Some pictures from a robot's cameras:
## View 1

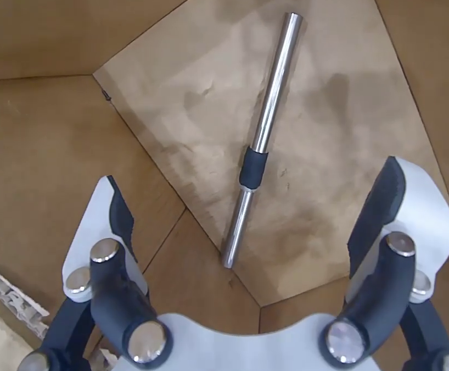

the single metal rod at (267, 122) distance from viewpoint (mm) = 207
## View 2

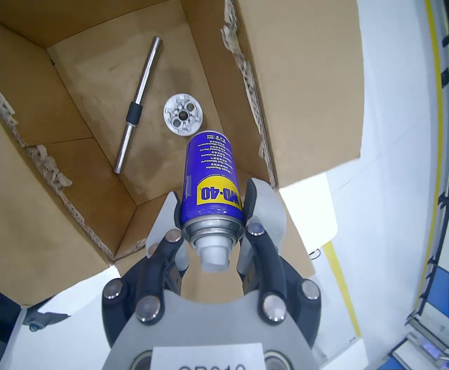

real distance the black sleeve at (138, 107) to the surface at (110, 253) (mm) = 222
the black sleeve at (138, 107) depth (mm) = 273
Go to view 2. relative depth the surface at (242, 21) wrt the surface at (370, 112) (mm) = -980
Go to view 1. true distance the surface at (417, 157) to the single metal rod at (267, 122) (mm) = 132
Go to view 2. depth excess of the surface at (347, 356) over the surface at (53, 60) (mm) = 659
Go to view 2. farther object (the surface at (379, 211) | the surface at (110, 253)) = surface at (379, 211)
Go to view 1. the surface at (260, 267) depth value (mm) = 283
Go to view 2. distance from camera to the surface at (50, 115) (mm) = 199
